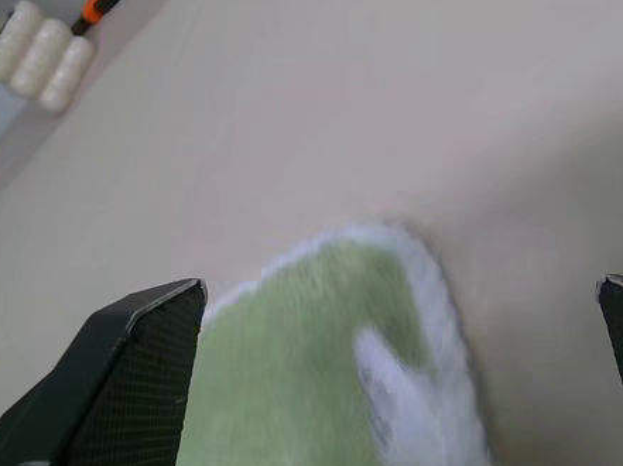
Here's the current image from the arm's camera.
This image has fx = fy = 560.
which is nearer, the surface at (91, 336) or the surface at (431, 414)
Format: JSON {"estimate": "surface at (91, 336)"}
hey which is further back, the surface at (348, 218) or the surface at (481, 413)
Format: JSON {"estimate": "surface at (348, 218)"}
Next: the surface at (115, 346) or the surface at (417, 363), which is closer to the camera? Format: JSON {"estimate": "surface at (115, 346)"}
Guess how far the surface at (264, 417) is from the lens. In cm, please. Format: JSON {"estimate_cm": 17.6}
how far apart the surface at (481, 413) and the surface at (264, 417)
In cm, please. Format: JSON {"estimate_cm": 7.6}
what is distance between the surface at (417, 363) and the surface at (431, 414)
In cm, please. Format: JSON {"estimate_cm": 1.4}
